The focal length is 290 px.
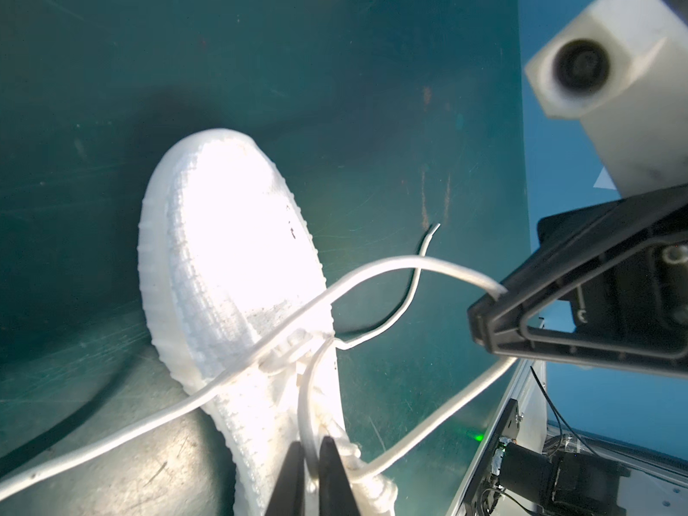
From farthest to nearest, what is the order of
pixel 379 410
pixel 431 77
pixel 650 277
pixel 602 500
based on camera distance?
pixel 602 500 → pixel 431 77 → pixel 379 410 → pixel 650 277

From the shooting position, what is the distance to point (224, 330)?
0.352 feet

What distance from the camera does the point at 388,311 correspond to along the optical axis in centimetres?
25.1

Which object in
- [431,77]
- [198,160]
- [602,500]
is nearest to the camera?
[198,160]

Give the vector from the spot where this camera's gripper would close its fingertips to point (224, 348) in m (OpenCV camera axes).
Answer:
(-0.036, -0.024, 0.019)

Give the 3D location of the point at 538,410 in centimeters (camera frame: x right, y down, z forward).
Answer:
(40.3, 30.2, 63.4)

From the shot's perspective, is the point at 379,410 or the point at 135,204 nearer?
the point at 135,204

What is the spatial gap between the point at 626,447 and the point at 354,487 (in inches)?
31.79

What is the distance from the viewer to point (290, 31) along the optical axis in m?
0.174

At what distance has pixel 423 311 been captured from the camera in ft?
0.960

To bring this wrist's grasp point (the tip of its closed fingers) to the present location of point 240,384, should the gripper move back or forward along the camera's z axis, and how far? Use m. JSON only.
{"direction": "forward", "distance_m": 0.020}

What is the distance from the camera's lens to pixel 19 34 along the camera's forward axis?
9.2cm

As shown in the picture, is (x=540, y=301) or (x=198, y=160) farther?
(x=540, y=301)

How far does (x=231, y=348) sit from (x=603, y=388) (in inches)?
31.01

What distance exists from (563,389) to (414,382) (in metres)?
0.577

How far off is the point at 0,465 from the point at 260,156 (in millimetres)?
144

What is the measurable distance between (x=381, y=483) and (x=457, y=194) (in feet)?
0.922

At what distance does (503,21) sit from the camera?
1.348 ft

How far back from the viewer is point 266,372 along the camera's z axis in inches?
4.48

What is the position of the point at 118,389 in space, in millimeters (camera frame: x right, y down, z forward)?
(-97, 53, 110)

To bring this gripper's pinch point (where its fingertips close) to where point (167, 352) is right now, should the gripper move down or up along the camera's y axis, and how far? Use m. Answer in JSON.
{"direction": "up", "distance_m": 0.021}

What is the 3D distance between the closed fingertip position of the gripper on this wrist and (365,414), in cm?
15.8

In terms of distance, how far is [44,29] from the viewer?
0.097 metres

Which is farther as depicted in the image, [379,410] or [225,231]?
[379,410]

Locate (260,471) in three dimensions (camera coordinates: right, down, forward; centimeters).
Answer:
(-3.6, 8.6, 11.5)

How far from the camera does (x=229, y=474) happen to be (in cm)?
14.6

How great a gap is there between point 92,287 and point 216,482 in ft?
0.373
